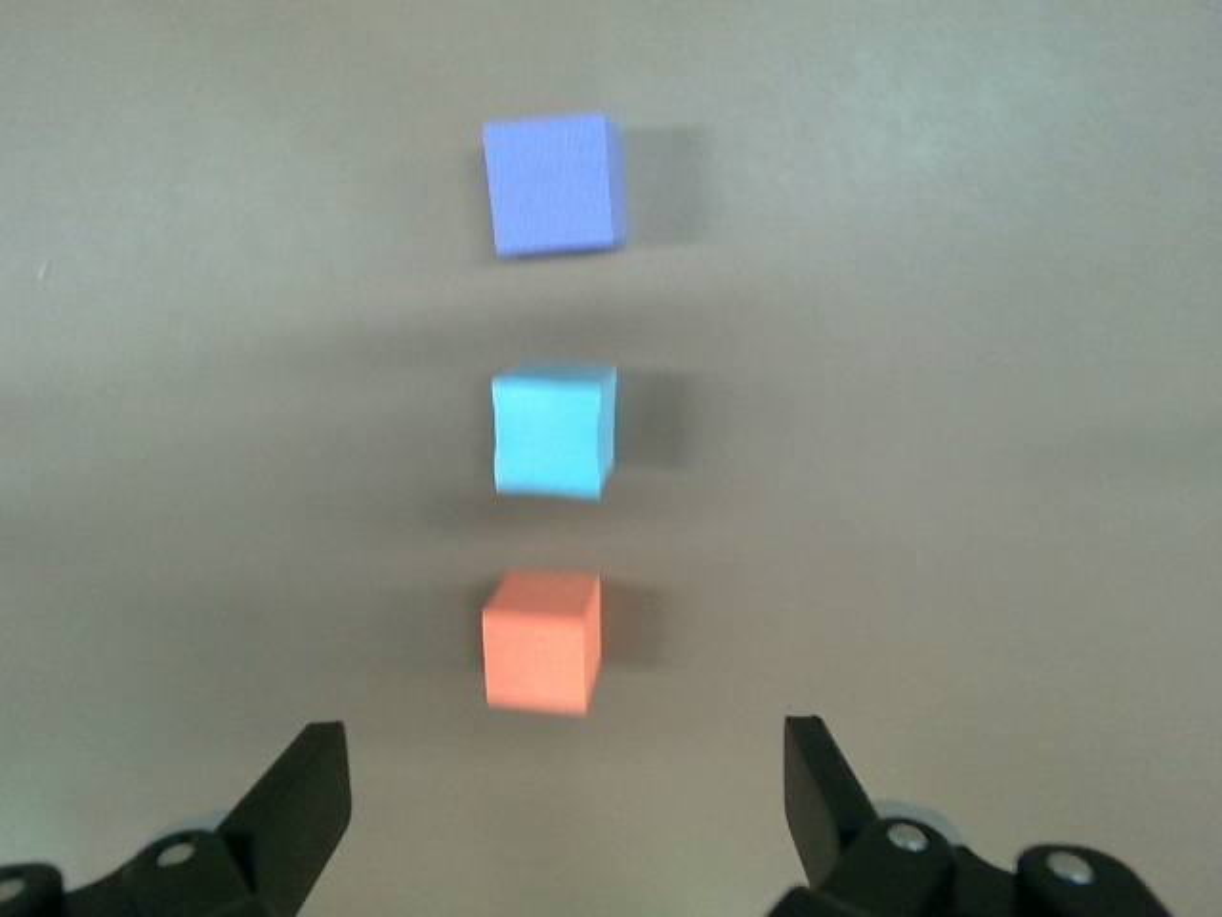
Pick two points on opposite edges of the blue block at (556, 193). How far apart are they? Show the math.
Real size: about 6.1 cm
Edge pixels: (550, 118), (561, 251)
Apparent size = sqrt((561 - 550)^2 + (251 - 118)^2) = 133 px
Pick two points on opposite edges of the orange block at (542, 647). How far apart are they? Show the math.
Real size: about 8.7 cm
Edge pixels: (542, 572), (542, 711)
Apparent size = 711 - 572 = 139 px
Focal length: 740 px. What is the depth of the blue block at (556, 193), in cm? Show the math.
Distance from the camera = focal length * real size / apparent size = 740 * 6.1 / 133 = 33.9 cm
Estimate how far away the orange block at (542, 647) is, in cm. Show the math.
Distance from the camera = focal length * real size / apparent size = 740 * 8.7 / 139 = 46.3 cm
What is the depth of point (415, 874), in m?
0.595
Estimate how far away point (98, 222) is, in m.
0.457
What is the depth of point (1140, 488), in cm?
41.8
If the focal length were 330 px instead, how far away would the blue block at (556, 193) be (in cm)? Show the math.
Distance from the camera = focal length * real size / apparent size = 330 * 6.1 / 133 = 15.1 cm
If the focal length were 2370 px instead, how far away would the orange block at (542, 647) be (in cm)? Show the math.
Distance from the camera = focal length * real size / apparent size = 2370 * 8.7 / 139 = 148.3 cm
